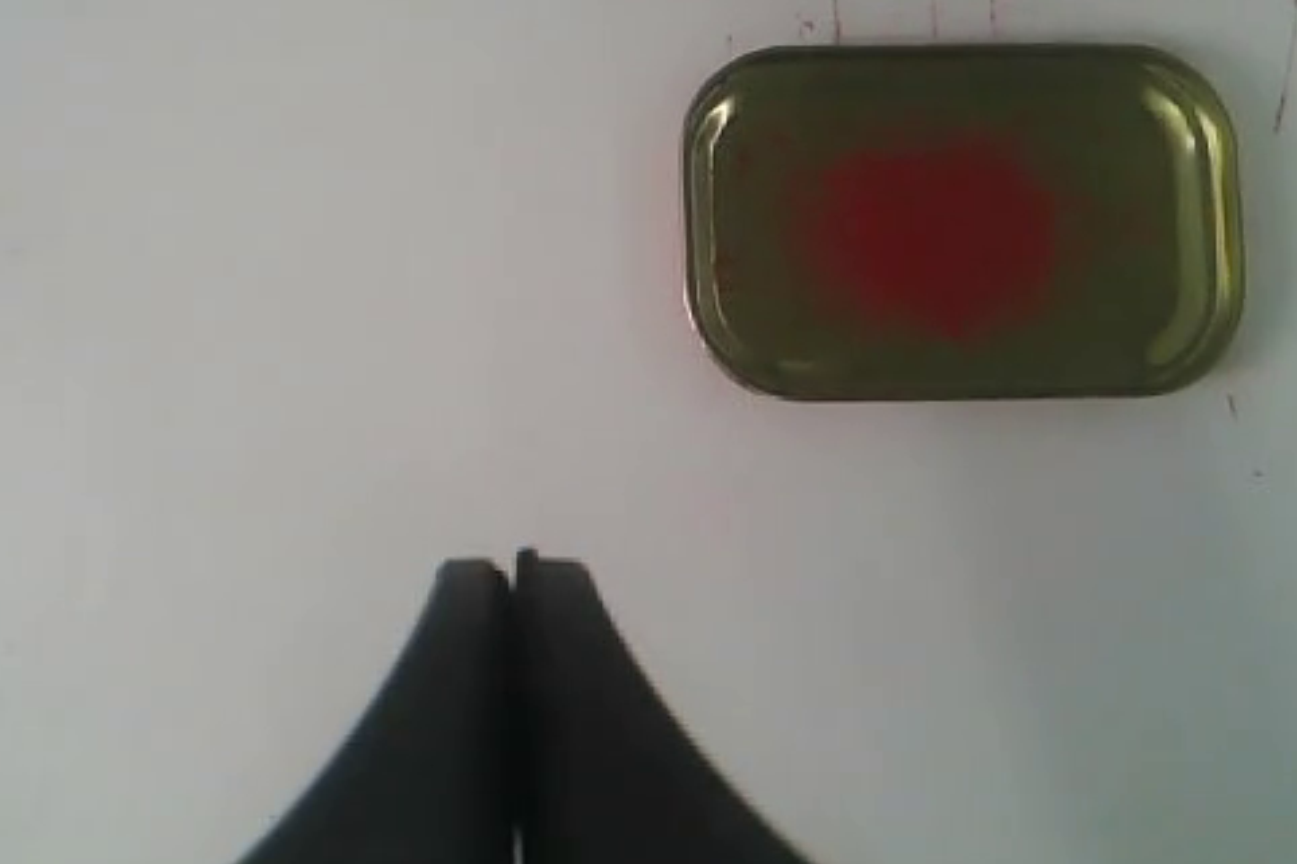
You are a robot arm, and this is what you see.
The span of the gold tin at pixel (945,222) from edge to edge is 8.6cm.
